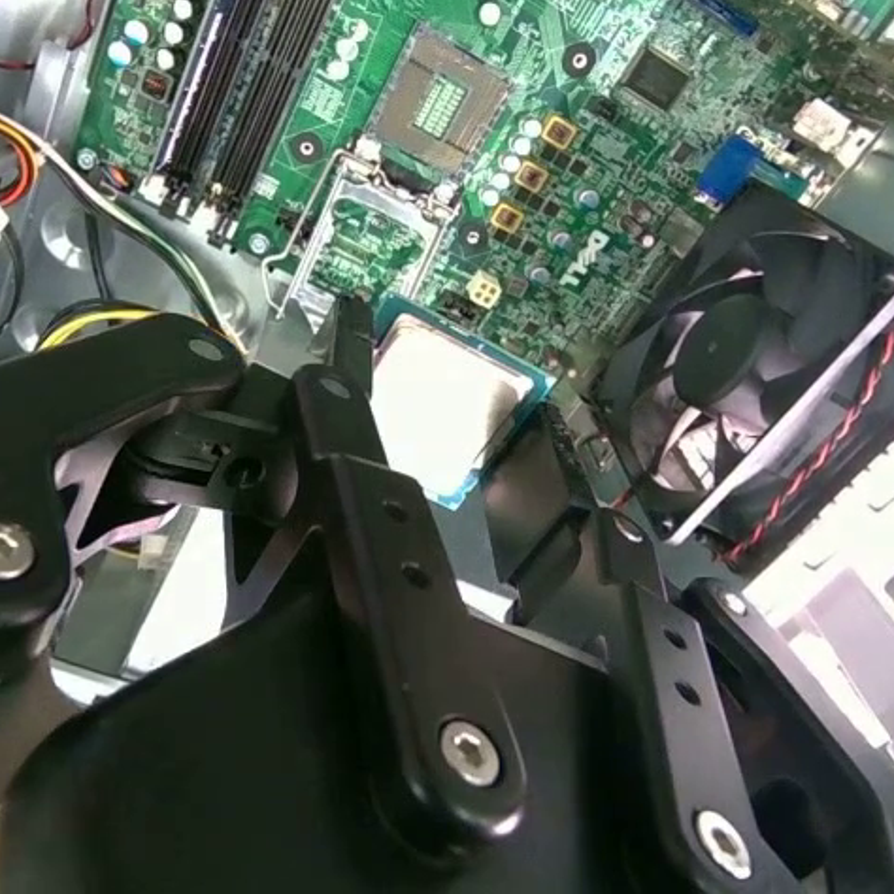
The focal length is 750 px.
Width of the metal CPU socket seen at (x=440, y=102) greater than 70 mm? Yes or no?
no
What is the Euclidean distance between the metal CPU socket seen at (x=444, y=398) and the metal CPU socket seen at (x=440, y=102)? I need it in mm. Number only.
176
